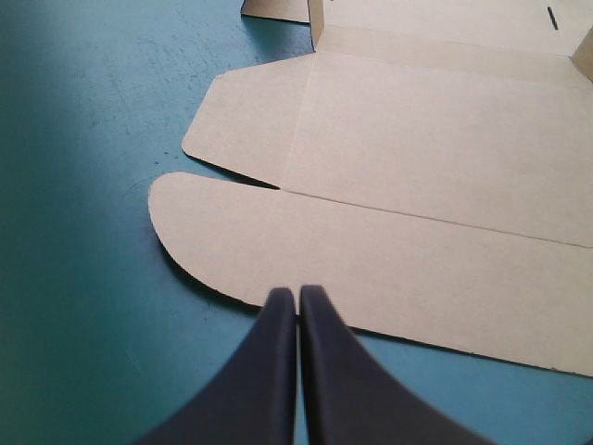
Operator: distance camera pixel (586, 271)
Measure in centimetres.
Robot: 32.8cm
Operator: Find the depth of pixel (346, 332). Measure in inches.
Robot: 3.6in
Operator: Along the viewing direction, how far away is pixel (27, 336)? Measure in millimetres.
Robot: 285mm
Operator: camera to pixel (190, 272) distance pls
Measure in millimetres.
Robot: 316mm
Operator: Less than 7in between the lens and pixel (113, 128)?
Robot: No
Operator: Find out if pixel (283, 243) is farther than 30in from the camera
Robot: No
